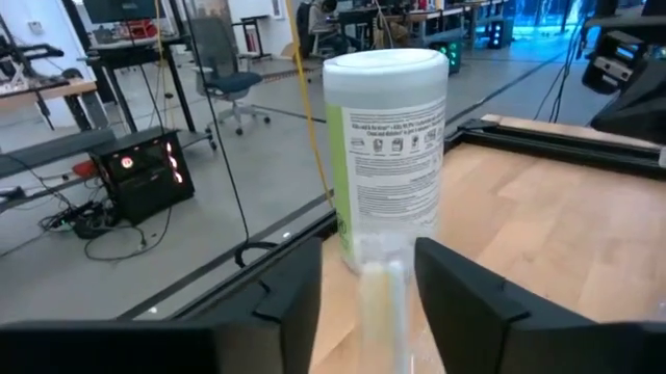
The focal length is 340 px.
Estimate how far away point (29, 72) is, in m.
2.106
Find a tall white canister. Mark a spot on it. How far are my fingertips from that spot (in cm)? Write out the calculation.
Where the fingertips would meet: pixel (367, 249), depth ≈ 11.0 cm
Tall white canister: pixel (385, 83), depth ≈ 24.9 cm
Forward = object depth - fingertip depth = 24.9 - 11.0 = 13.9 cm
Right of the fingertips ≈ 2.7 cm
Down from the fingertips ≈ -9.8 cm
Distance = √(forward² + right² + down²) = √(13.9² + 2.7² + (-9.8)²) = 17.2 cm
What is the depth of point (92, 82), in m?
2.023
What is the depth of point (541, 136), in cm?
59.6
